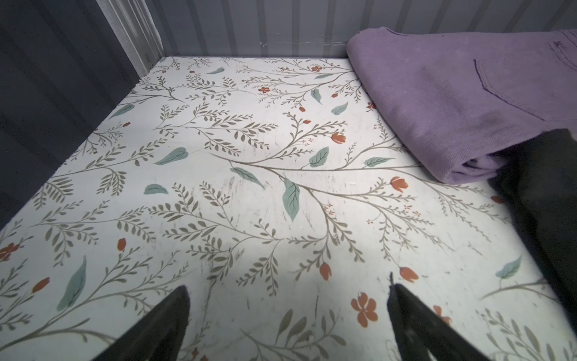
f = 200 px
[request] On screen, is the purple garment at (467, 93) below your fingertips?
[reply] no
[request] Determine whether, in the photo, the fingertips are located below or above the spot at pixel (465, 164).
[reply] below
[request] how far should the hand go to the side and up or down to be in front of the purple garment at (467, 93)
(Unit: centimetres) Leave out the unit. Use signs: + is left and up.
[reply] [-19.7, 6.9]
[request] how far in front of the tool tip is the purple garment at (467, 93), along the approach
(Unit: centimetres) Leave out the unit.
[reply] 17.2
